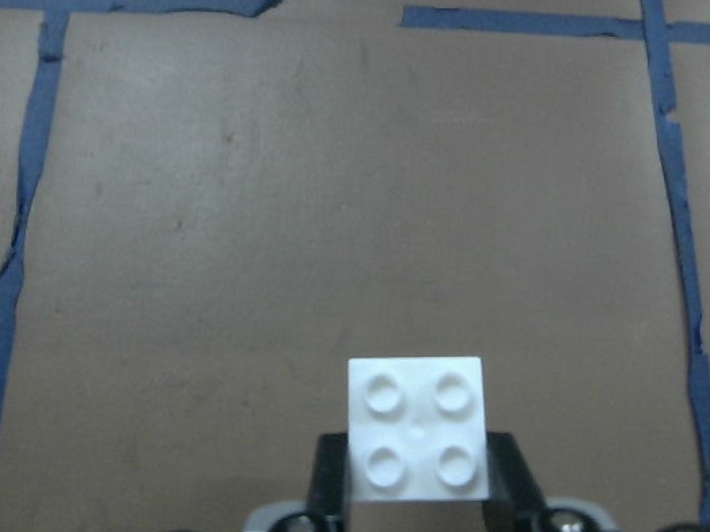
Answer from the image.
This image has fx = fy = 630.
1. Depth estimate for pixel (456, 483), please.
Estimated at 141 millimeters.
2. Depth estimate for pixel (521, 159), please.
Estimated at 239 millimeters.
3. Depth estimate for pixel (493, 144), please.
Estimated at 240 millimeters.
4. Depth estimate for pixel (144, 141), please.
Estimated at 233 millimeters.
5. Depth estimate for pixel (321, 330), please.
Estimated at 219 millimeters.
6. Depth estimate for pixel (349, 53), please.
Estimated at 247 millimeters.
